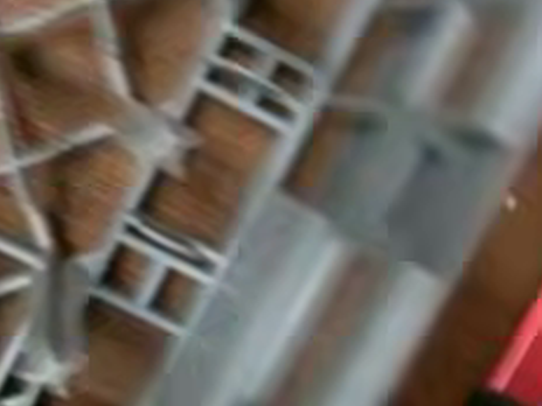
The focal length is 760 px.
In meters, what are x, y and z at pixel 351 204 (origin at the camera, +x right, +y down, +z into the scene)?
(0.019, 0.000, 0.198)

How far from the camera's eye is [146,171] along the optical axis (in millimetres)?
229

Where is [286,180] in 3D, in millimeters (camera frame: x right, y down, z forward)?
(4, -7, 243)

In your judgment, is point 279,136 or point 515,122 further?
point 279,136

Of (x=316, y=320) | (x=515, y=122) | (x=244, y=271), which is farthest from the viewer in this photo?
(x=244, y=271)

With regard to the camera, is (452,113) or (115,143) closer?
(452,113)

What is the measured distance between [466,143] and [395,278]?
0.108ft

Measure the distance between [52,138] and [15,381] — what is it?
7.8 cm

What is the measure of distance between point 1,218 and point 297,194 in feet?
0.298

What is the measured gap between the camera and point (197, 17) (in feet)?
0.780

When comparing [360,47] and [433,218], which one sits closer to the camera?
[433,218]

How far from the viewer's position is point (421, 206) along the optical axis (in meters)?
0.176

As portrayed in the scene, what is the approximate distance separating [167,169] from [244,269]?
4.1cm

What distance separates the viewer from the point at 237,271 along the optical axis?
0.749 ft

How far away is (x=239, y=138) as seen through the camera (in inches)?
9.75

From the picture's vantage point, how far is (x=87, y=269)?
0.752 feet

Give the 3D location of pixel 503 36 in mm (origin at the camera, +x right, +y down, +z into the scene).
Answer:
(48, -36, 176)

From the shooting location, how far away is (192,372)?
0.731 feet

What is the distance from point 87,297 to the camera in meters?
0.238

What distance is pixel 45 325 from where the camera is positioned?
0.166 meters

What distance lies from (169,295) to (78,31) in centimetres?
8.8

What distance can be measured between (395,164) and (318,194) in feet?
0.119

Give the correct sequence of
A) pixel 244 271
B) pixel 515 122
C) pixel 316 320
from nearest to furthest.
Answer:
pixel 515 122 → pixel 316 320 → pixel 244 271
